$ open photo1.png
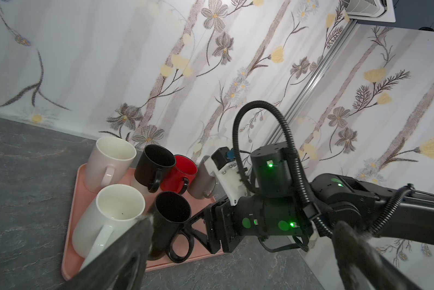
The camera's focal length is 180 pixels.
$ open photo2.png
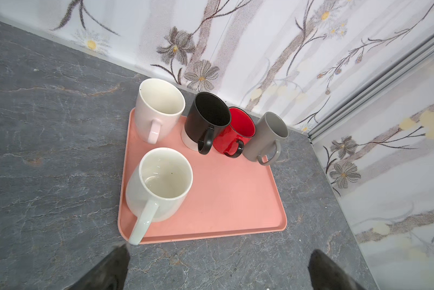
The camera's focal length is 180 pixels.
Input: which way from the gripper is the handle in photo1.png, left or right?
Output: left
